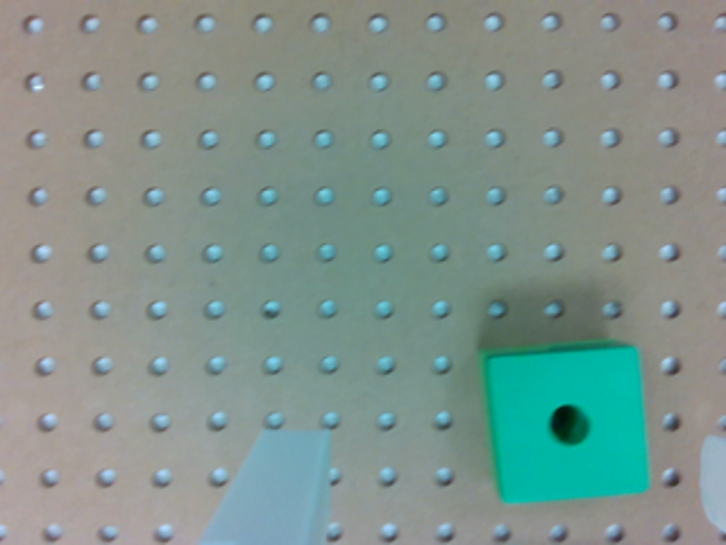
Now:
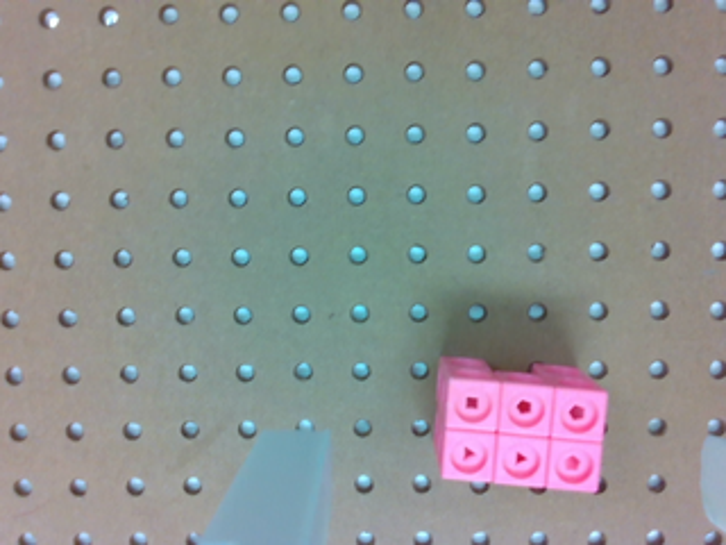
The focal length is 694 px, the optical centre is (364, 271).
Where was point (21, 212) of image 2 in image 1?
out of view
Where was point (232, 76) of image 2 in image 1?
out of view
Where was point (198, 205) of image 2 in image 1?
out of view
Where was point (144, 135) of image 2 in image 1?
out of view
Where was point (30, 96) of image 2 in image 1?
out of view
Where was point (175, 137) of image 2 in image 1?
out of view
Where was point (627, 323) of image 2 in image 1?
out of view
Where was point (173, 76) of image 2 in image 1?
out of view
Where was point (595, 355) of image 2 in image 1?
out of view
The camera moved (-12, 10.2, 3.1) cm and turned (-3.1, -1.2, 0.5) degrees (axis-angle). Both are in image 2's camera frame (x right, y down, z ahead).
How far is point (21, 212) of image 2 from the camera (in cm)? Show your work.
In image 1: out of view, so can't triangulate
Depth ≈ 29.1 cm
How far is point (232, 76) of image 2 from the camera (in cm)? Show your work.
In image 1: out of view, so can't triangulate
Depth ≈ 28.6 cm
